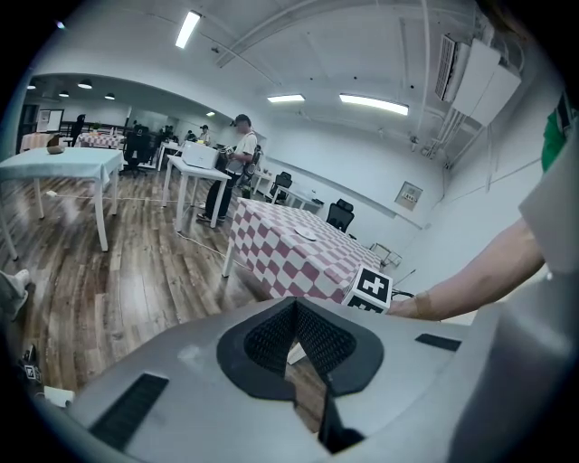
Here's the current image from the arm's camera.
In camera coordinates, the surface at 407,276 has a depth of 196.5 cm.
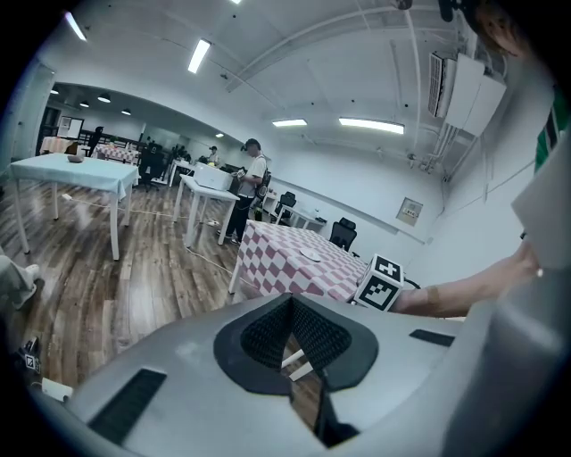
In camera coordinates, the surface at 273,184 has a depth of 504.2 cm.
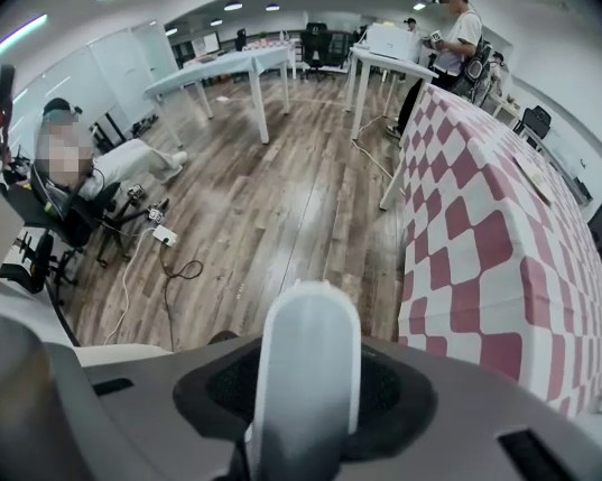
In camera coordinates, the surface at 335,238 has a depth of 97.1 cm.
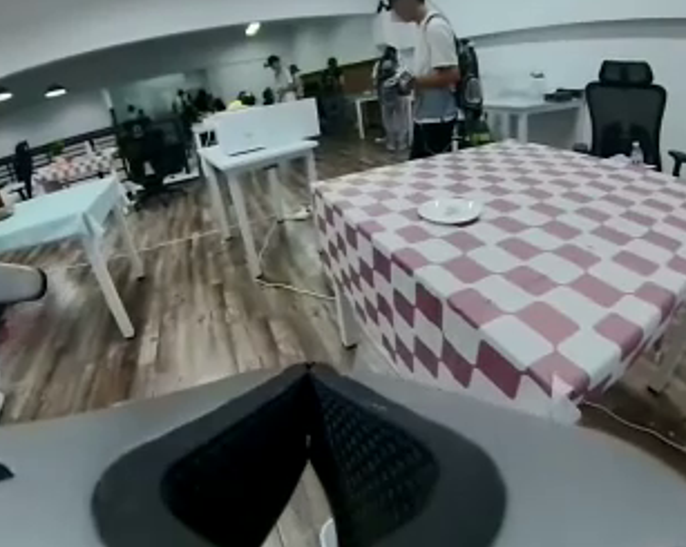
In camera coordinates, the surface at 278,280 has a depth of 204.0 cm.
